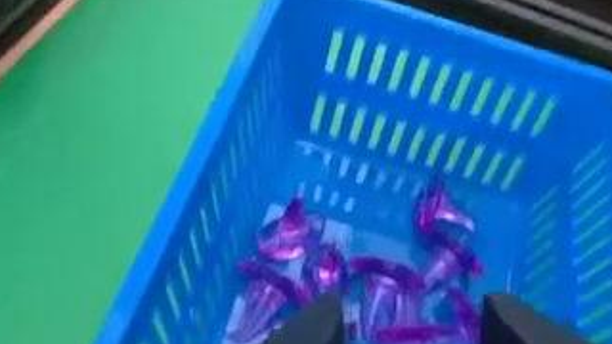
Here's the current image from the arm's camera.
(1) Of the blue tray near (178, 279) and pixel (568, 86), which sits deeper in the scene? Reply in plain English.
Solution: I'd go with pixel (568, 86).
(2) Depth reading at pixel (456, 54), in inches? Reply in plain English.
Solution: Close to 7.3 inches.
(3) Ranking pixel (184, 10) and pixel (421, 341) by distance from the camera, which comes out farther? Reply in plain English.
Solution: Pixel (184, 10) is farther.
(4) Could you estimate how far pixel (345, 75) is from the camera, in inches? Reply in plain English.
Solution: About 7.7 inches.
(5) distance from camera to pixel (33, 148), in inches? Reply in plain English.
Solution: About 7.7 inches from the camera.
